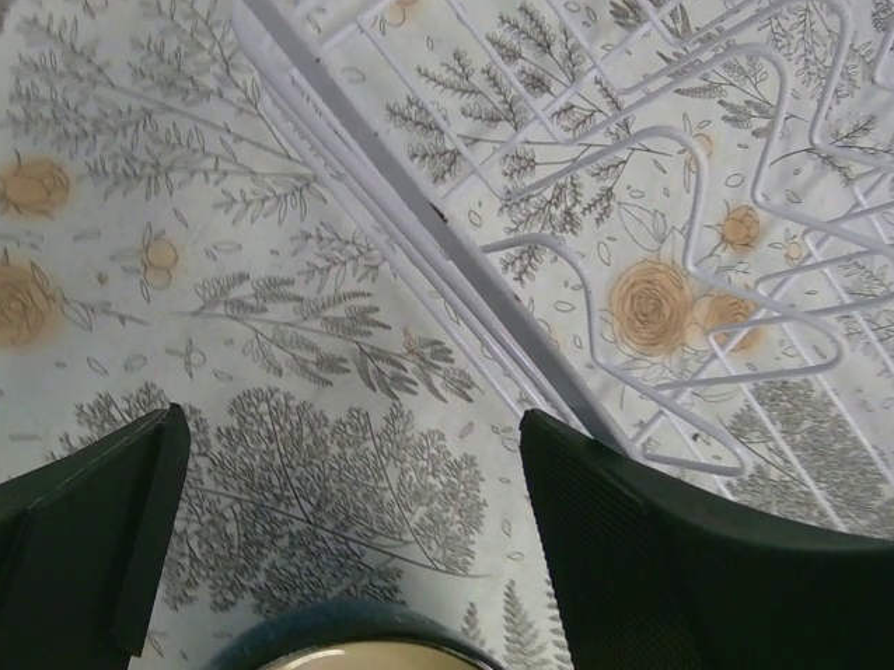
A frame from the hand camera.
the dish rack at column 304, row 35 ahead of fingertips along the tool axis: 0.137 m.
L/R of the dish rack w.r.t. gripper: Left.
